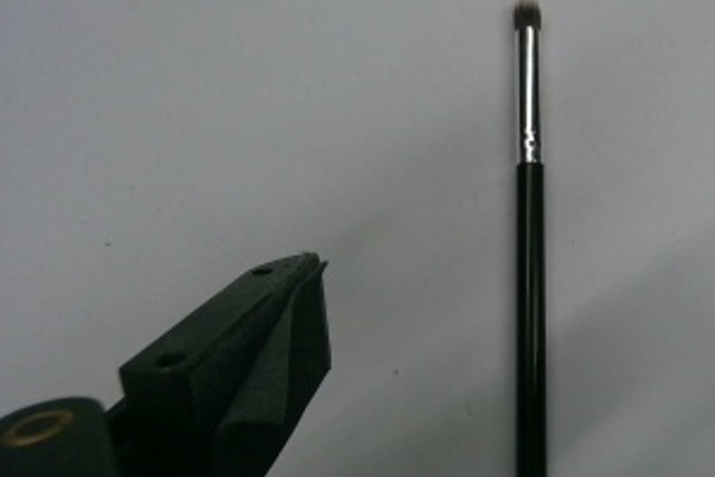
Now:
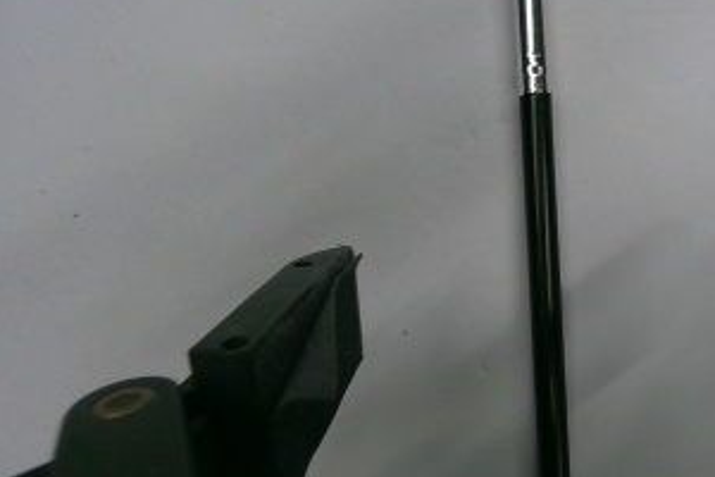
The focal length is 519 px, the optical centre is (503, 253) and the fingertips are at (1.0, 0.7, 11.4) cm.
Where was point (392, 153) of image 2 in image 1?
[399, 208]
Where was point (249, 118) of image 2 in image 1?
[277, 170]
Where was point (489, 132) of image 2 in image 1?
[488, 195]
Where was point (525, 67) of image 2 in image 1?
[523, 141]
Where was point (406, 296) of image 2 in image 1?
[399, 339]
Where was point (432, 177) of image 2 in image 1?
[433, 231]
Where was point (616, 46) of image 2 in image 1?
[601, 131]
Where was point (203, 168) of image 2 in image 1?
[230, 210]
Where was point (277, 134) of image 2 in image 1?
[299, 185]
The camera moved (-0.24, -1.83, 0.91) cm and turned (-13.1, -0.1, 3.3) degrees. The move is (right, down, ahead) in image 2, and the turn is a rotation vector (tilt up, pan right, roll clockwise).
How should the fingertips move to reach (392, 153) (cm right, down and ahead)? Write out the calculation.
Same point in image 1: (399, 208)
Lens distortion: small
With the camera's turn undone = (399, 208) rotated by (13.1, 0.1, -3.3) degrees = (389, 90)
Parallax in y = 90 - 153 = -63 px
Pixels from centre = 90 - 253 = -163 px
Depth = (focal length * move down - pixels from centre * move ahead) / parallax = (519 * (-1.83) - (-163) * 0.91) / (-63) = (-949.77 - (-148.33)) / (-63) = -801.44 / (-63) = 12.7 cm
Right of the camera = (x - centre x) * depth / focal length = (392 - 503) * 12.7 / 519 = -2.7 cm
Down from the camera = (y - centre y) * depth / focal length = (153 - 253) * 12.7 / 519 = -2.4 cm
From the fingertips = (right, down, depth) - fingertips = (-2.7, -2.4, 12.7) - (1.0, 0.7, 11.4) = (-3.7, -3.1, 1.3) cm
Would closing now pinch that exact spot? no
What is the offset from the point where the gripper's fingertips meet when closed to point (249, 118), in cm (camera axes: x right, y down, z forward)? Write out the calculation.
Same point in image 1: (277, 170)
Lens distortion: small
With the camera's turn undone = (277, 170) rotated by (13.1, 0.1, -3.3) degrees = (256, 56)
Parallax in y = 56 - 118 = -62 px
Pixels from centre = 56 - 253 = -197 px
Depth = (focal length * move down - pixels from centre * move ahead) / parallax = (519 * (-1.83) - (-197) * 0.91) / (-62) = (-949.77 - (-179.27)) / (-62) = -770.5 / (-62) = 12.4 cm
Right of the camera = (x - centre x) * depth / focal length = (249 - 503) * 12.4 / 519 = -6.1 cm
Down from the camera = (y - centre y) * depth / focal length = (118 - 253) * 12.4 / 519 = -3.2 cm
From the fingertips = (right, down, depth) - fingertips = (-6.1, -3.2, 12.4) - (1.0, 0.7, 11.4) = (-7.1, -3.9, 1.0) cm
Would closing now pinch that exact spot? no
